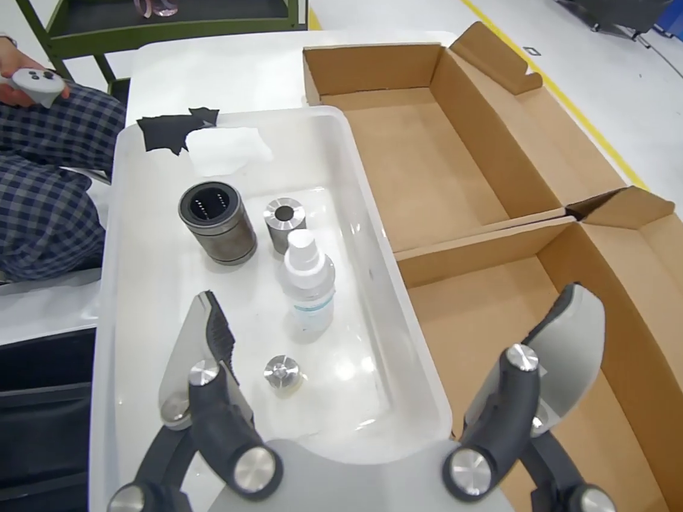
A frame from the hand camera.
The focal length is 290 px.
Input: Within the frame, could more equal-width items be lined up side by side to the right of the dark bearing than to its left?
Output: yes
Input: Where should a robot be, left or right of the dark bearing, to pull it away from the side edge of the picture it's nearest?
Output: right
